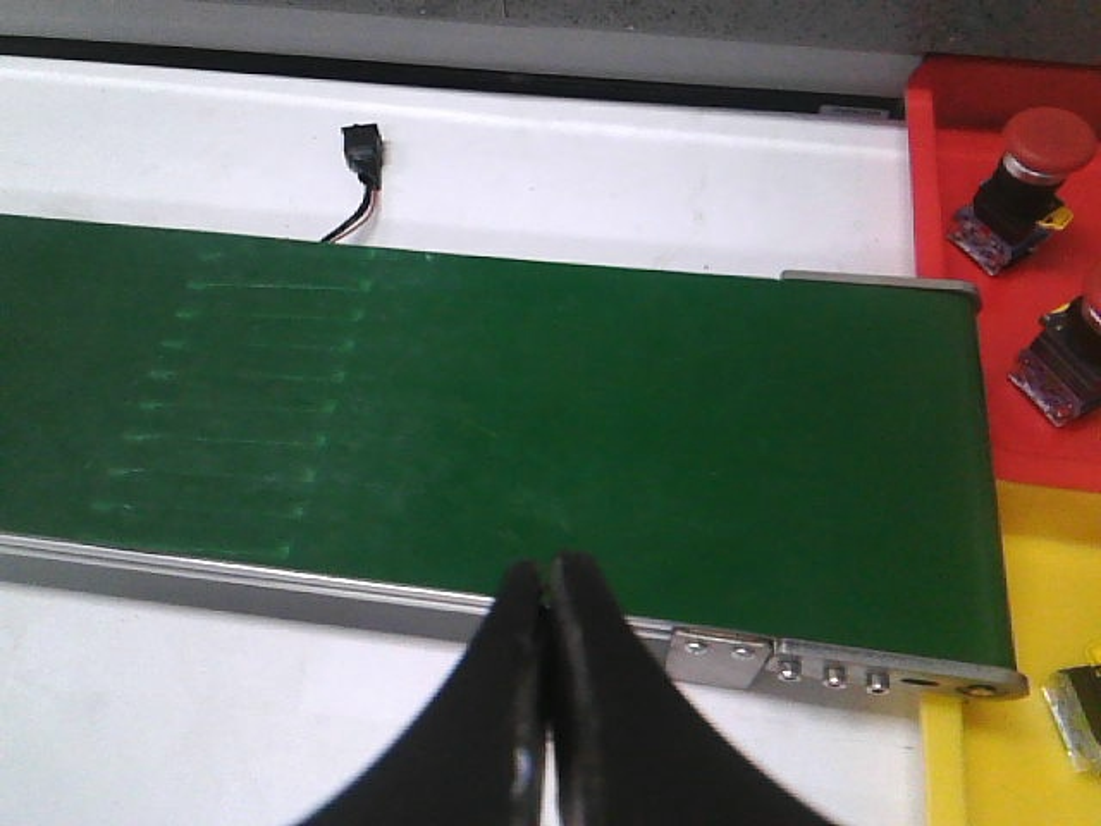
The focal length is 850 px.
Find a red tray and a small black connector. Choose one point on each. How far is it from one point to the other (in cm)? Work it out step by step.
Red tray: pixel (960, 98), depth ≈ 45.6 cm
Small black connector: pixel (362, 138), depth ≈ 48.2 cm
Difference in the image plane ≈ 32.6 cm
Depth difference = 48.2 − 45.6 = 2.6 cm
Distance = √(difference in the image plane² + depth difference²) = √(32.6² + 2.6²) = 32.7 cm
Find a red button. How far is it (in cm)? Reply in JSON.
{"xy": [1050, 138], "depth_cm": 36.7}
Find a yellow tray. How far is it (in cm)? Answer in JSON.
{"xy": [1000, 770], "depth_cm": 31.7}
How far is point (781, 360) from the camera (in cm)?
33.3
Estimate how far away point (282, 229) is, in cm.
47.1
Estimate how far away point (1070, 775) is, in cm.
31.5
